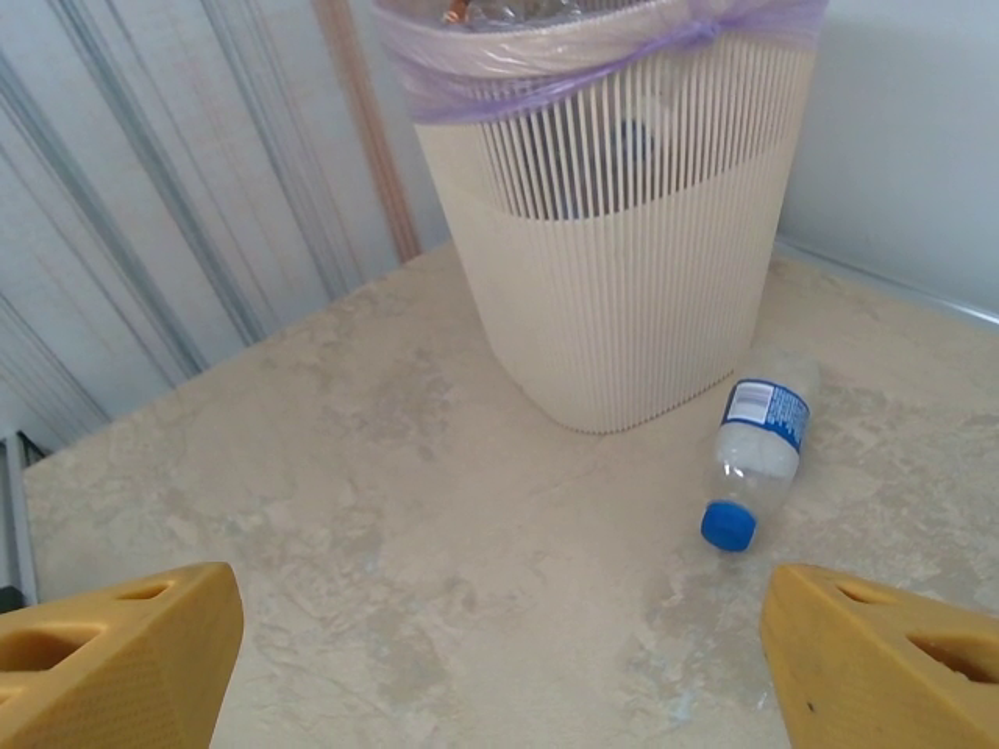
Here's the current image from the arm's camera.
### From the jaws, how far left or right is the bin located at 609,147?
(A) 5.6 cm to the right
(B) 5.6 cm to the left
(A) 5.6 cm to the right

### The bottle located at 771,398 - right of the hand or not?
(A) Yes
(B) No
(A) Yes

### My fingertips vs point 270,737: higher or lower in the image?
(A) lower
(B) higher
(B) higher

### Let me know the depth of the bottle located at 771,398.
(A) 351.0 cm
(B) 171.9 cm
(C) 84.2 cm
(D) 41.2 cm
(D) 41.2 cm

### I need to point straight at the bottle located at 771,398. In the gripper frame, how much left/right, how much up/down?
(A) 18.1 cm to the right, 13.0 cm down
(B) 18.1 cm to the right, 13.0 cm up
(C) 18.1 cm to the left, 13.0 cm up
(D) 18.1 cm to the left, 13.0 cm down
(A) 18.1 cm to the right, 13.0 cm down

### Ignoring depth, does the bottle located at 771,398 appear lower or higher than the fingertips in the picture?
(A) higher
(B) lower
(A) higher

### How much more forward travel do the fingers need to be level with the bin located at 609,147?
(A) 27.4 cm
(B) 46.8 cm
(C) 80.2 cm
(A) 27.4 cm

